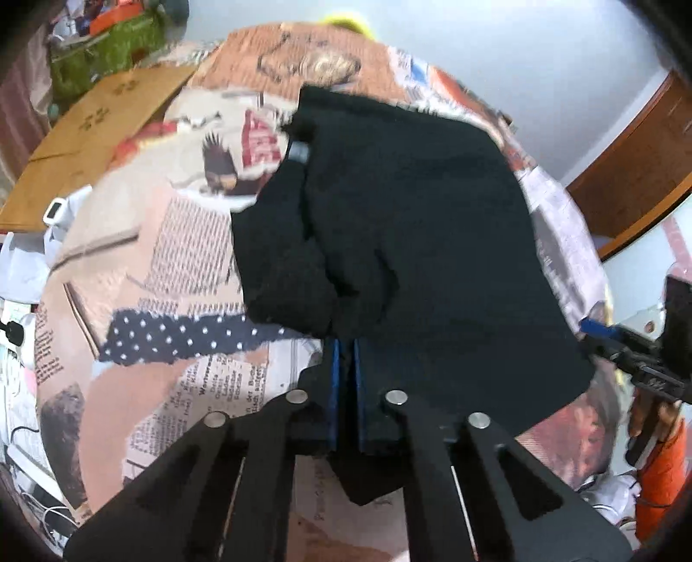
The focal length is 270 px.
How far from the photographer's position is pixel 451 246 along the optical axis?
0.20 meters

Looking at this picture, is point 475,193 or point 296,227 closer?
point 296,227

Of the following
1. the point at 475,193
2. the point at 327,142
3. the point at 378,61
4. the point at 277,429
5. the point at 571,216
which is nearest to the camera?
the point at 277,429

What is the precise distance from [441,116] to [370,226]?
0.26m

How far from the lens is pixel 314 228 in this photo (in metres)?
0.18

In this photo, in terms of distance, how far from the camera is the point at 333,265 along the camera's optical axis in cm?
16.7

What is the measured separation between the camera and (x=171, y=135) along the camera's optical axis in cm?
21.1

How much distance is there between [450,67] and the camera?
105.5cm

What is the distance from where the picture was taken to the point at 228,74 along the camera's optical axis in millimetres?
346

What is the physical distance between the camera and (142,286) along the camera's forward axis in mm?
156

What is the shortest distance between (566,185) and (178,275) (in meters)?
2.79

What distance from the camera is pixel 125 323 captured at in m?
0.14

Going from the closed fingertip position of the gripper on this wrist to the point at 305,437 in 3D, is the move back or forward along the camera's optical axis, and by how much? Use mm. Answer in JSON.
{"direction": "back", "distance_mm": 66}

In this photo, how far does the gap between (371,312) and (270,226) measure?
0.09m

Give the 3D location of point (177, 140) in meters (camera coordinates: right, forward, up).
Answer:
(-0.180, 0.209, 0.147)

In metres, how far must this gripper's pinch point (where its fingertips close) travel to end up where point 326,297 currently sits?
0.04

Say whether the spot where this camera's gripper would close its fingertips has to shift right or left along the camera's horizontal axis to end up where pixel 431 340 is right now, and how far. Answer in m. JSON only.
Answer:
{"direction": "right", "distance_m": 0.053}

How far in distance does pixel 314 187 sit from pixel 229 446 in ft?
0.59

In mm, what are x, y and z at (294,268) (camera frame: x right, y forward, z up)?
(-32, 158, 7)

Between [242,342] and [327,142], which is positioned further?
[327,142]

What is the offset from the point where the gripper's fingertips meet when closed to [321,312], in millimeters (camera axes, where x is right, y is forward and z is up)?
(-15, 21, 17)

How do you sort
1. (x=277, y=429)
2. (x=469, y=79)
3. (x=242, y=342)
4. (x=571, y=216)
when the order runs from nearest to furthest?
(x=277, y=429) < (x=242, y=342) < (x=571, y=216) < (x=469, y=79)

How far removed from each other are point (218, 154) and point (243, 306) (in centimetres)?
16.8

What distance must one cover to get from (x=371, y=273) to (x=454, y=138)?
0.24 metres

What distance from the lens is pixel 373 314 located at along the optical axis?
158mm

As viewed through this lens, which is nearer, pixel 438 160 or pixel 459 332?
pixel 459 332

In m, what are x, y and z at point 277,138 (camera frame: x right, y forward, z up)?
(-0.077, 0.255, 0.156)
